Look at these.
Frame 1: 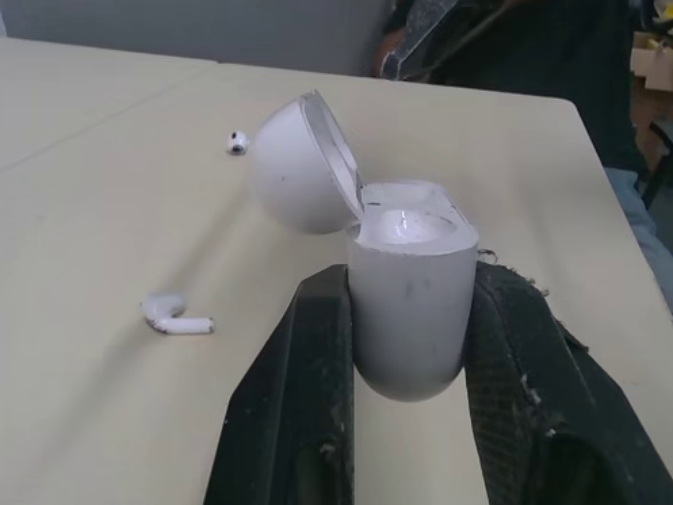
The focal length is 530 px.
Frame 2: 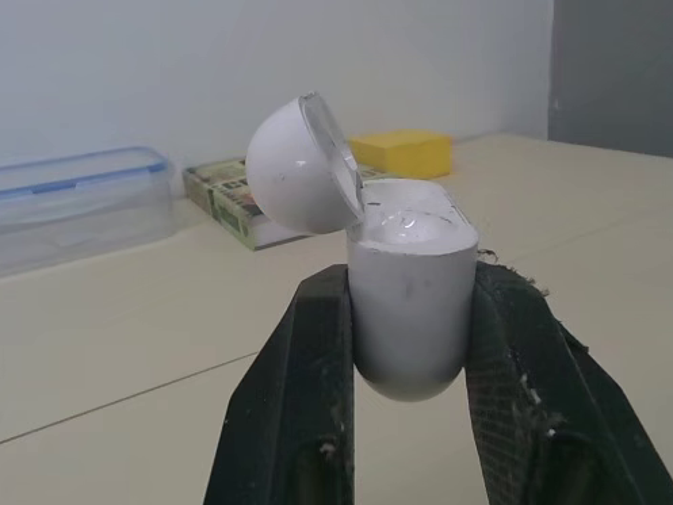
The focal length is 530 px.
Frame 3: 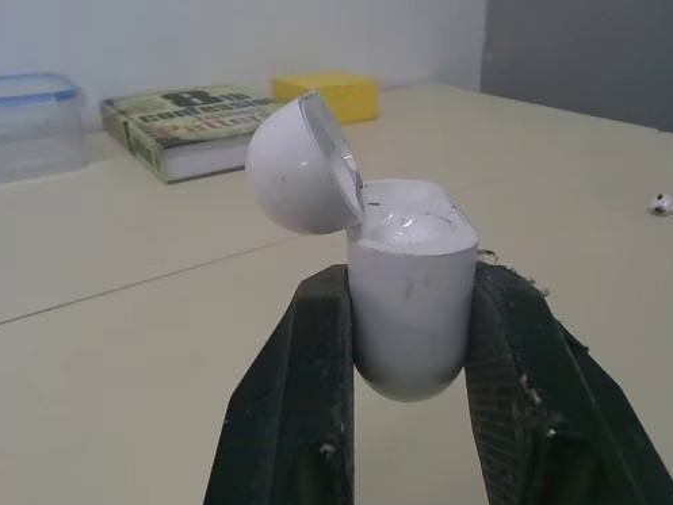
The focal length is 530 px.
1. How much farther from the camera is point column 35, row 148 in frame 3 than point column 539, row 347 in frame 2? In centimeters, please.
40.8
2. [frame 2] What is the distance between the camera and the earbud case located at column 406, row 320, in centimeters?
7.7
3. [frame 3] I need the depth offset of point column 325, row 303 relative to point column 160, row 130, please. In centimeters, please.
-41.8
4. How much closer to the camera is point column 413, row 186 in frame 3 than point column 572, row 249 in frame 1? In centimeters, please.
20.1
